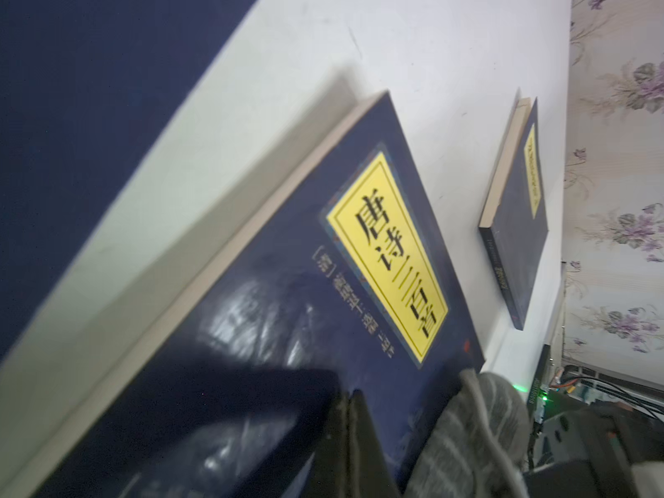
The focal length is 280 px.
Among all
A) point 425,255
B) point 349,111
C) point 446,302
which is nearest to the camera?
point 349,111

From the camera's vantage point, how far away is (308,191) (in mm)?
76

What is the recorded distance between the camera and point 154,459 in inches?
2.37

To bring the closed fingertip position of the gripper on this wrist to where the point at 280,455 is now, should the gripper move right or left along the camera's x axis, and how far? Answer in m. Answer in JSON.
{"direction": "left", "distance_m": 0.022}

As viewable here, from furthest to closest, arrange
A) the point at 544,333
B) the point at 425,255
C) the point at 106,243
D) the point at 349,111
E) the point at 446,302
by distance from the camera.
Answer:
the point at 544,333 → the point at 446,302 → the point at 425,255 → the point at 349,111 → the point at 106,243

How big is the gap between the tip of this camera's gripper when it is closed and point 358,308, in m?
0.030

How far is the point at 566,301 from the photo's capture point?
655mm

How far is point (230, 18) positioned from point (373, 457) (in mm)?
100

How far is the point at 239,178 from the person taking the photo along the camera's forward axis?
71 millimetres

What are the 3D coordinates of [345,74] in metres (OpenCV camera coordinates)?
(0.005, -0.053, 0.089)

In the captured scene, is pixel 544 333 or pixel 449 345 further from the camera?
pixel 544 333

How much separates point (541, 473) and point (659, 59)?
0.588 meters

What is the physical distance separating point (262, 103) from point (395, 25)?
6.7 cm

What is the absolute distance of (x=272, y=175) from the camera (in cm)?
7.7

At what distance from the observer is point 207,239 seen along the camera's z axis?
2.66 inches

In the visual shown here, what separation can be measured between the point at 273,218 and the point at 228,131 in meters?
0.021

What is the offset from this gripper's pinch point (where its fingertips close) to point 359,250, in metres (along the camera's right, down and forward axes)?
(0.003, -0.049, -0.001)

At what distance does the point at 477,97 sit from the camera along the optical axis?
160 millimetres

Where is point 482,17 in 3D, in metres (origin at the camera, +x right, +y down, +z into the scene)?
(0.085, -0.123, 0.151)

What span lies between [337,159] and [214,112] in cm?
3.3

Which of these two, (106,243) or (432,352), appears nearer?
(106,243)

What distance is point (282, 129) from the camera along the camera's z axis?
0.253 ft

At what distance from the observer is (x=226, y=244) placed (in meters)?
0.070

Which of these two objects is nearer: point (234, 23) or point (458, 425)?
point (234, 23)

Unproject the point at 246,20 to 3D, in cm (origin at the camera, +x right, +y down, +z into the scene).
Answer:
(-2.0, -5.0, 6.6)

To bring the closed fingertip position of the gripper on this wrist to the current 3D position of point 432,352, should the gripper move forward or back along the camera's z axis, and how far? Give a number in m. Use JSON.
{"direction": "forward", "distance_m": 0.046}

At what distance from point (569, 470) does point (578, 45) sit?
0.590m
